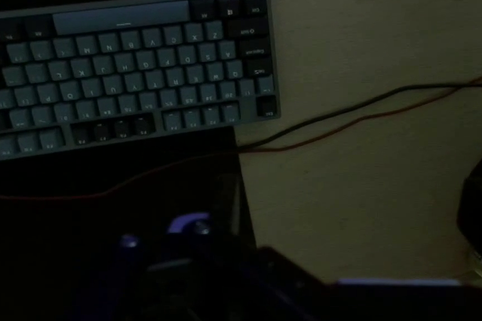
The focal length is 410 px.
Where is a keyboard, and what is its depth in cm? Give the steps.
Pixel: (55, 79)
Edge pixels: (87, 4), (101, 144)
Apparent size = √((101 - 87)² + (144 - 4)²) = 141 px
Real size ≈ 13.0 cm
Distance = focal length · real size / apparent size = 410 · 13.0 / 141 = 37.8 cm
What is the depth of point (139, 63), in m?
0.381
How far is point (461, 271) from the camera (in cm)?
61.6
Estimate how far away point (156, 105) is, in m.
0.395
